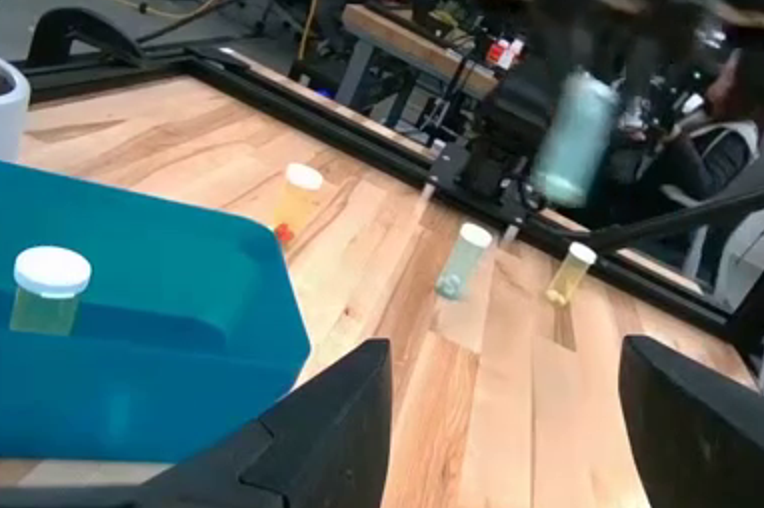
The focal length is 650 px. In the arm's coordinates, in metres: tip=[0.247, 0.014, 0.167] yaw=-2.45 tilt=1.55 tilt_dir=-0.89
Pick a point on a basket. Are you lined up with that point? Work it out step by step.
Basket: pixel (73, 369)
Going straight down, the gripper lands: below the picture
Error right in the picture ≈ -0.107 m
Error up in the picture ≈ 0.116 m
Picture right, in the arm's axes = (cos(yaw), sin(yaw)) = (cos(-2.45), sin(-2.45)) = (-0.770, -0.638)
Picture up, in the arm's axes = (-sin(yaw), cos(yaw)) = (0.638, -0.770)
Move = error right * picture right + error up * picture up = -0.107 * (-0.770, -0.638) + 0.116 * (0.638, -0.770) = (0.156, -0.021) m
New position = tip + move = (0.247, 0.014) + (0.156, -0.021) = (0.403, -0.007) m
Length of the move = sqrt(0.156^2 + (-0.021)^2) = 0.157 m
Lined up (within 0.02 m)? 0.157 >= 0.02, so no
